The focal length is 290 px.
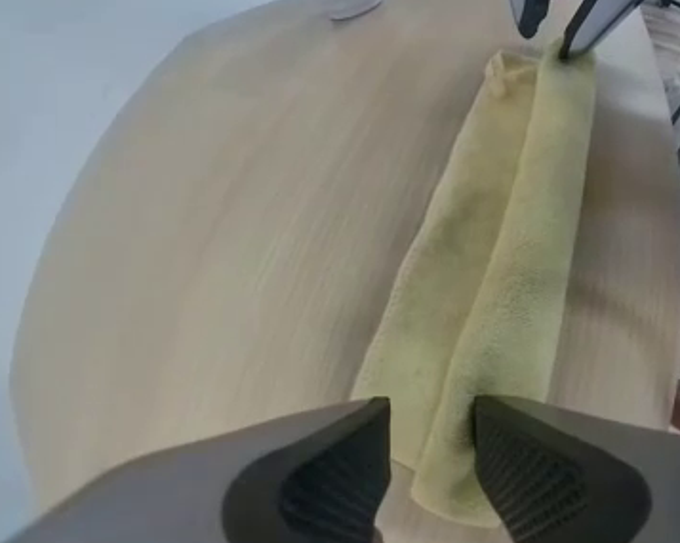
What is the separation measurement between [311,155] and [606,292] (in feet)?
0.704

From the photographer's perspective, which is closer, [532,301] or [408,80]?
[532,301]

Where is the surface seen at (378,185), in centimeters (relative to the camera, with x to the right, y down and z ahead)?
(2.3, -5.5, 17.8)

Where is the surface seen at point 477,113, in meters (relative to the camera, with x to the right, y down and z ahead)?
(0.088, -0.109, 0.163)

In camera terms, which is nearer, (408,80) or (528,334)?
(528,334)

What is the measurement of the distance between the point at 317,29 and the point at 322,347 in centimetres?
39.2

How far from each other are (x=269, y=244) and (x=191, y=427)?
137mm

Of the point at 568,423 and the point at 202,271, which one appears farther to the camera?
the point at 202,271

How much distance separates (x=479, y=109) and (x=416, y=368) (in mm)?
172

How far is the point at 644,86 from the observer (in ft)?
0.354

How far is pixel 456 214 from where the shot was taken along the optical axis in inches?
5.77

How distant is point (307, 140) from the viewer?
226 millimetres

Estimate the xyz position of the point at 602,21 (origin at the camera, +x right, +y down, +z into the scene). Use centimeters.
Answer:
(14.0, -15.0, 8.5)

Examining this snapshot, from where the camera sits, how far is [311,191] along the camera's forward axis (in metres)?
0.202

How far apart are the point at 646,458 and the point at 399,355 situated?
0.362 feet

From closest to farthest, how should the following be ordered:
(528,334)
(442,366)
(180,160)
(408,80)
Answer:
(528,334)
(442,366)
(408,80)
(180,160)

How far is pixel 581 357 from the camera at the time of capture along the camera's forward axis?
96mm

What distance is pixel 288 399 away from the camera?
158mm

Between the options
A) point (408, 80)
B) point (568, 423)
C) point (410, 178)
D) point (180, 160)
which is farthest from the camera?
point (180, 160)

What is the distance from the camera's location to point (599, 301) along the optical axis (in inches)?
3.85

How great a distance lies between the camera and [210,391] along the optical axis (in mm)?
187

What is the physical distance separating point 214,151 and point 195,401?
23.2 cm

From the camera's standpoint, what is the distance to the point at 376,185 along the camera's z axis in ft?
0.585
